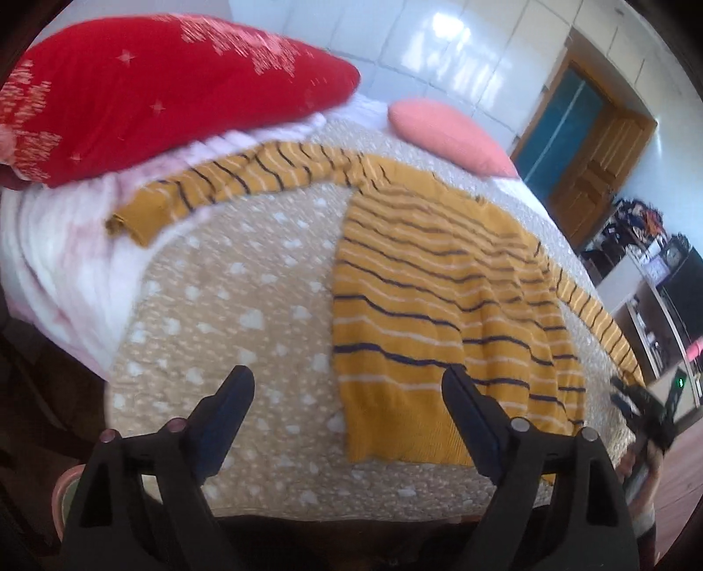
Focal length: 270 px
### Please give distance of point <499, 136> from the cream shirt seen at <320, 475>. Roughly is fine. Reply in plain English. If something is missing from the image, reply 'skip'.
skip

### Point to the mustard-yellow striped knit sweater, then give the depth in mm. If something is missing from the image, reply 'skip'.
<440, 280>, 283 millimeters

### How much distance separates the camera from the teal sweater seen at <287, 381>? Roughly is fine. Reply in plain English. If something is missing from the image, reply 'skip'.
skip

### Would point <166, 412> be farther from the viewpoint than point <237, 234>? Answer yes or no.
No

